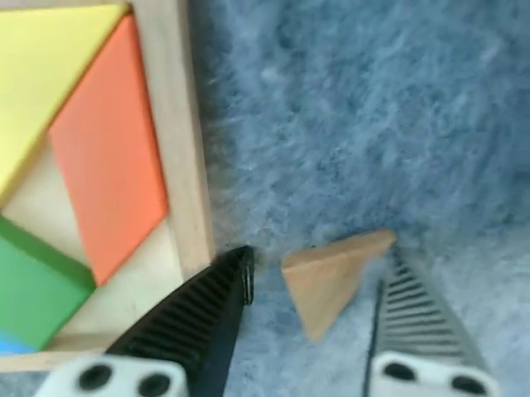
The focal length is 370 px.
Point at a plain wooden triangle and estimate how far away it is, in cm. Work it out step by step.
Location: (332, 277)
Edge pixels: (304, 250), (356, 289)
Size in pixels = √((356 - 304)² + (289 - 250)²) = 65 px
True size ≈ 2.0 cm
Distance = focal length · true size / size in pixels = 370 · 2.0 / 65 = 11.4 cm
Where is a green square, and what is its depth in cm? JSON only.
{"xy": [34, 286], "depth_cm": 11.2}
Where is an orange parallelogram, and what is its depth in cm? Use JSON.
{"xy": [107, 157], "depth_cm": 9.3}
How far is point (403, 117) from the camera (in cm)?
9.6
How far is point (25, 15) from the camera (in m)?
0.080
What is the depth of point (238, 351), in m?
0.138
